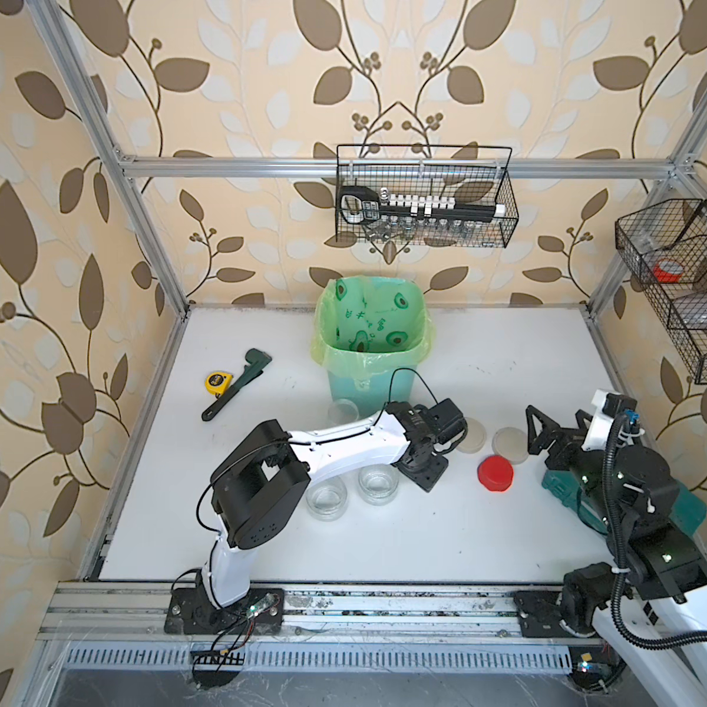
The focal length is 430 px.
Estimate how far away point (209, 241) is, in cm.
110.0
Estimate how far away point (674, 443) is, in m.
0.963
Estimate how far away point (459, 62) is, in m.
0.793
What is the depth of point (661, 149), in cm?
91.0
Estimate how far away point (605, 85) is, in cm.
82.1
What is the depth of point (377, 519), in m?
0.863
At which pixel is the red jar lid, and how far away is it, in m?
(495, 472), 0.900 m
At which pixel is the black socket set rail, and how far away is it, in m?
(365, 204), 0.840 m
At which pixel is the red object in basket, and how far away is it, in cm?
(662, 276), 82.2 cm
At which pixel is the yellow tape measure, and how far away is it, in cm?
(216, 382), 103.6 cm
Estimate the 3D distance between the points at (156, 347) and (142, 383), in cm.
12.7
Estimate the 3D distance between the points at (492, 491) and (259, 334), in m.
0.727
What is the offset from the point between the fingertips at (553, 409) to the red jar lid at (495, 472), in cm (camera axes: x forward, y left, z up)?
17.6, 4.2, -15.5
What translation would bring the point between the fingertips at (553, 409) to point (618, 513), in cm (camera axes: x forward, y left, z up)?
-16.9, -0.8, -10.9
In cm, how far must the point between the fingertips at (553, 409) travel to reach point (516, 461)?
23.5
